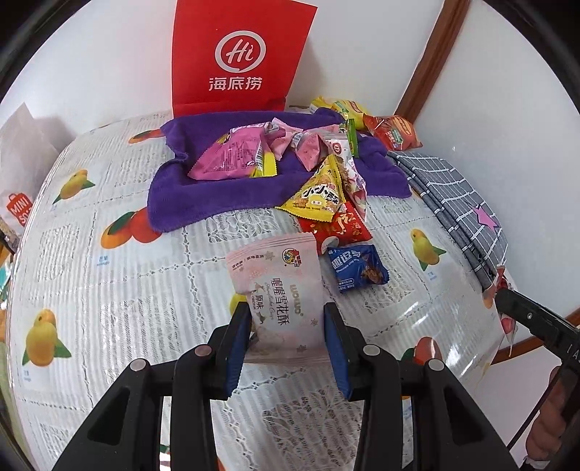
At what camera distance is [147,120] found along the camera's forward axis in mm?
344

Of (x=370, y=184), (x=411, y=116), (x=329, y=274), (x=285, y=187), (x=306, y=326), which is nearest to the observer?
(x=306, y=326)

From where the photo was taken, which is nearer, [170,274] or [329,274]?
[170,274]

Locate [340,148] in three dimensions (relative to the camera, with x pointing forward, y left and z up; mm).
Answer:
(220, -60, 114)

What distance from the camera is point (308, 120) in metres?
0.385

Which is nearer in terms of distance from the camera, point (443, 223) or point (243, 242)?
point (243, 242)

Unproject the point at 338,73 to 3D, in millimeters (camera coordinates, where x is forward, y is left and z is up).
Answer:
(438, -139, 476)

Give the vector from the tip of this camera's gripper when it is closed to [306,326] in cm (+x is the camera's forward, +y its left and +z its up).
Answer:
(-2.7, -1.0, -0.2)

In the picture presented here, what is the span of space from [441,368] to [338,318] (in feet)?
0.176

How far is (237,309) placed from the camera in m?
0.106

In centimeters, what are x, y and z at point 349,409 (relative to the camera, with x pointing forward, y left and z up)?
(14.7, -5.4, -13.3)

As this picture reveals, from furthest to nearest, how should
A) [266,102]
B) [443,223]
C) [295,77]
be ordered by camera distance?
[295,77] → [266,102] → [443,223]

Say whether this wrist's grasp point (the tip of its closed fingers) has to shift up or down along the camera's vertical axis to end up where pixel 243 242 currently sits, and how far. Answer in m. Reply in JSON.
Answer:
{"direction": "up", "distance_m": 0.044}

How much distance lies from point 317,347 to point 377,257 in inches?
6.24

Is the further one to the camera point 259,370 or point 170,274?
point 170,274

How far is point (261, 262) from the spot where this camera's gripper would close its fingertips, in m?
0.036

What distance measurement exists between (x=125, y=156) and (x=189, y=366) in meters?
0.365

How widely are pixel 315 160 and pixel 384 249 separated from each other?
158mm

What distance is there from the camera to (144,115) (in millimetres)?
356

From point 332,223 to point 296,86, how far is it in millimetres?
442

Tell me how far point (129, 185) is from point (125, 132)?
8.12 inches

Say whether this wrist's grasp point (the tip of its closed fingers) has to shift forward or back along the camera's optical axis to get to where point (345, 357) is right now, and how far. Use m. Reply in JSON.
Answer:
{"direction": "back", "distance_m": 0.056}

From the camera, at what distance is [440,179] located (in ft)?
1.306

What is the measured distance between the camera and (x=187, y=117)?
29.8cm

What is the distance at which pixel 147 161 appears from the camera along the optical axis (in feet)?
0.881

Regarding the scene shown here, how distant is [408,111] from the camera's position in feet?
1.853

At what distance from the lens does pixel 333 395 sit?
154mm
